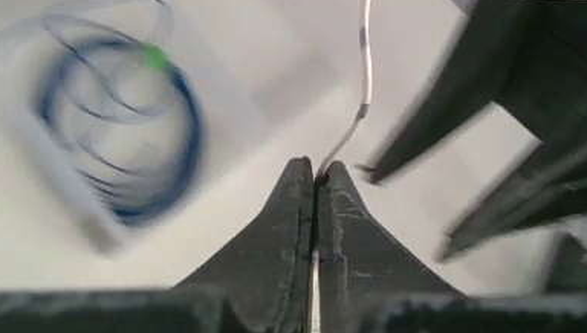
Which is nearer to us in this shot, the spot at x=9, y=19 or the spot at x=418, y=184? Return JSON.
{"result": "spot at x=9, y=19"}
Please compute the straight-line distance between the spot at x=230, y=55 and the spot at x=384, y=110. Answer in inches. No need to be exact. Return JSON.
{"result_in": 7}
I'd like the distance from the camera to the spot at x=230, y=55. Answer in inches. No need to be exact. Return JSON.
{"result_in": 23}
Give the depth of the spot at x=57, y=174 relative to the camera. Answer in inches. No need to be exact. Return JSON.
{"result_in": 19}
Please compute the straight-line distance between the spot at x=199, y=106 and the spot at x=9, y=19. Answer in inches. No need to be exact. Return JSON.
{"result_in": 6}
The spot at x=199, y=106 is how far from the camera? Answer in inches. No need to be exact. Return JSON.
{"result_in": 21}
